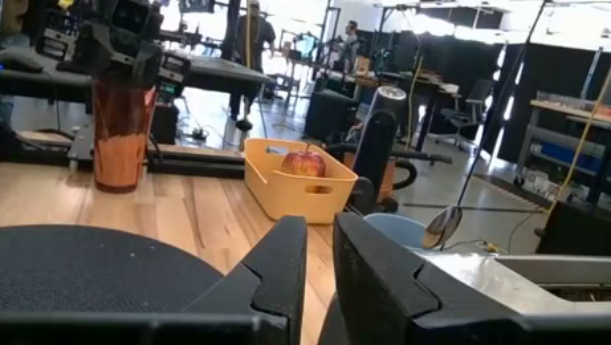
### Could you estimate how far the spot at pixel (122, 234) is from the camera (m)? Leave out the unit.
0.501

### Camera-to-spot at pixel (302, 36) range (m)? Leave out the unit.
5.291

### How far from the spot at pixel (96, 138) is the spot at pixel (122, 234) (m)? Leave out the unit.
0.175

